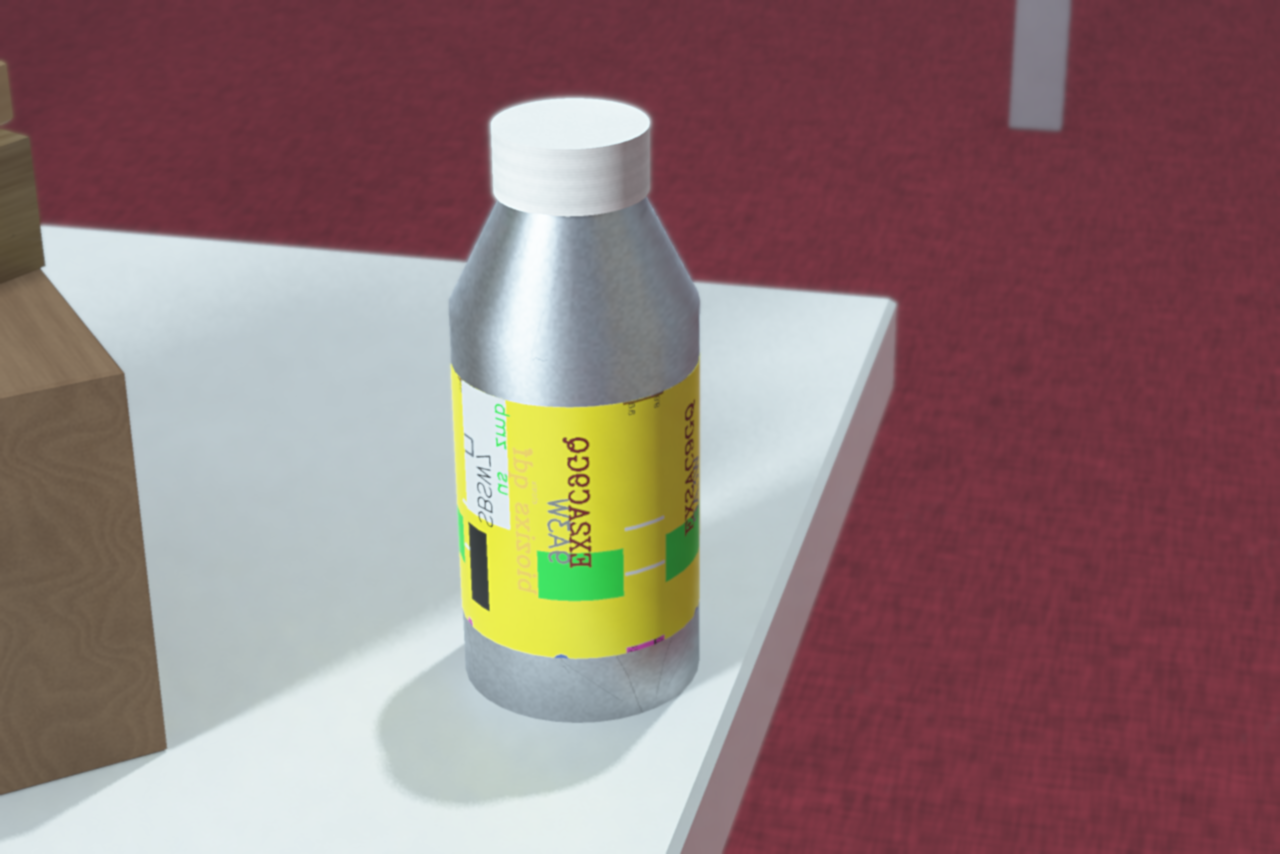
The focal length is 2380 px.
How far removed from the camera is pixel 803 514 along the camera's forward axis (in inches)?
21.83

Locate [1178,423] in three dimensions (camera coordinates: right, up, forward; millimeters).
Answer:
(535, 3, 2361)

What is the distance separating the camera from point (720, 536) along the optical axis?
0.545 m

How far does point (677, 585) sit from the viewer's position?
18.60 inches

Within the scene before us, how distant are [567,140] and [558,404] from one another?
0.161ft

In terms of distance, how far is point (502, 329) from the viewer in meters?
0.443

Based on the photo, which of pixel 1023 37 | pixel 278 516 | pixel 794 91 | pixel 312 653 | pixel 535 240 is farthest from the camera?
pixel 794 91

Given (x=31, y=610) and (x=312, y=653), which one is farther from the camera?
(x=312, y=653)

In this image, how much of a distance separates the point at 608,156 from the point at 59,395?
108 millimetres

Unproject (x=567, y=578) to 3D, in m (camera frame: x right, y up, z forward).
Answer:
(-0.014, -0.029, 0.460)

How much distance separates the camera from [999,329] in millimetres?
2576

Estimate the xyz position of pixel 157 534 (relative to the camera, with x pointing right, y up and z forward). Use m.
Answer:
(-0.111, -0.025, 0.548)

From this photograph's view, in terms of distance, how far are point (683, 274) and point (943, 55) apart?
3101mm

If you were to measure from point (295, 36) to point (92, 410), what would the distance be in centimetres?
325.1

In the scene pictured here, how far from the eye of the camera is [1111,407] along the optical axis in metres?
2.396

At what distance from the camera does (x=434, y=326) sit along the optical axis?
65.6 centimetres

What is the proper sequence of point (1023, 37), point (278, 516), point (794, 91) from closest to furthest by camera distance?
point (278, 516)
point (1023, 37)
point (794, 91)

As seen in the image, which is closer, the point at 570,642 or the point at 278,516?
the point at 570,642

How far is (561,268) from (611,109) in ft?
0.115

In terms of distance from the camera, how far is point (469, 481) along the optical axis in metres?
0.464

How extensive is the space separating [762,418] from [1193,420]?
1.841 meters

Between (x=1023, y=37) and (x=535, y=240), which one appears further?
(x=1023, y=37)

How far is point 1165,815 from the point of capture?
5.777ft
